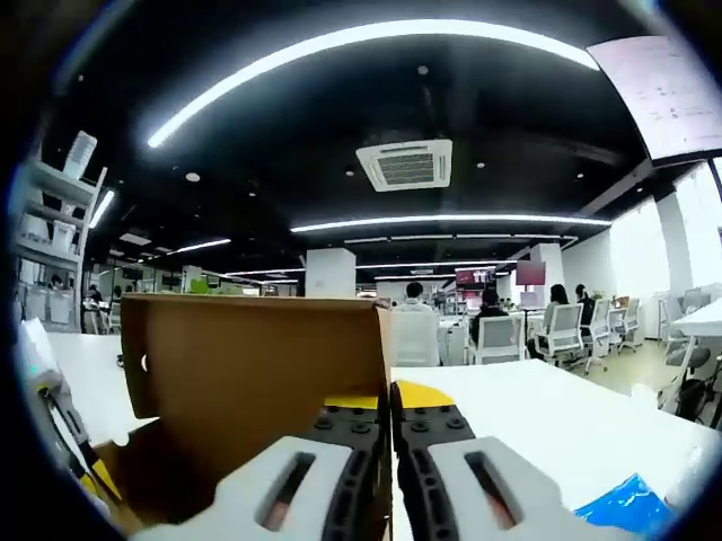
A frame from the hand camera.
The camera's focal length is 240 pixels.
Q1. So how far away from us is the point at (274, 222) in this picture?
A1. Roughly 3.90 m from the viewpoint.

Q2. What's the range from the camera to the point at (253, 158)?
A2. I'd estimate 2.28 m.

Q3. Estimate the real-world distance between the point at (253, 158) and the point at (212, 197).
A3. 1.27 m or so.

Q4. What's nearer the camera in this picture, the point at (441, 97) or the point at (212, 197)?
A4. That would be the point at (441, 97).

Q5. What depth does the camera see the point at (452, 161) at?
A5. Its depth is about 2.52 m.

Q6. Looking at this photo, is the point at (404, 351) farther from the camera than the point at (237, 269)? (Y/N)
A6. N

